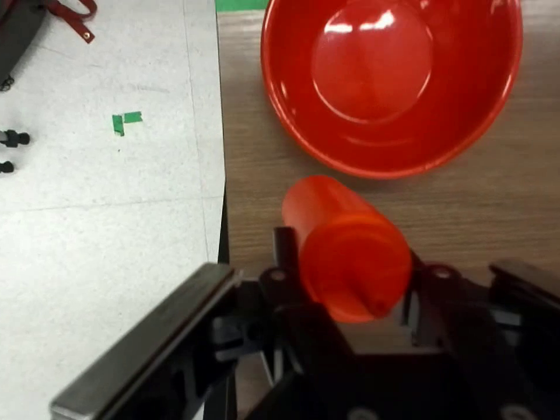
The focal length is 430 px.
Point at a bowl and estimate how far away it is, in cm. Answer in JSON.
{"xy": [391, 70], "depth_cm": 31.7}
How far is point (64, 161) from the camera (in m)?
1.027
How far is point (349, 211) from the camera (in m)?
0.142
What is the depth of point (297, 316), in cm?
10.0
